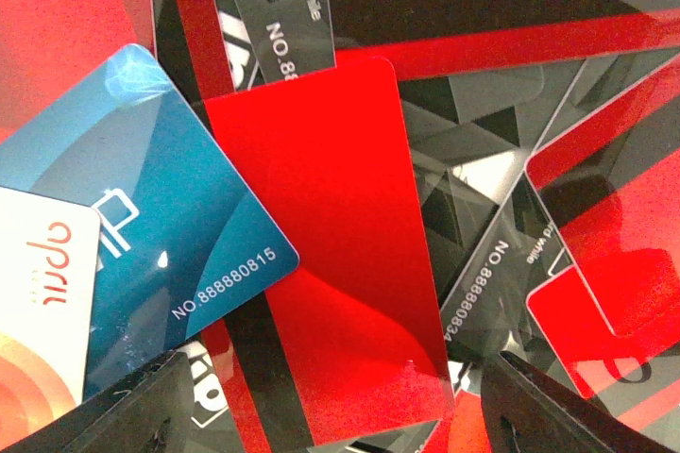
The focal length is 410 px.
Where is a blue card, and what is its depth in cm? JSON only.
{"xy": [116, 151], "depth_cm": 7.9}
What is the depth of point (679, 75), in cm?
8.4
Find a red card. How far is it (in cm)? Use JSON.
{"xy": [333, 373], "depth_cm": 9.7}
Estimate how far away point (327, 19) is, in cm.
7.5
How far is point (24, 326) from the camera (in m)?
0.088
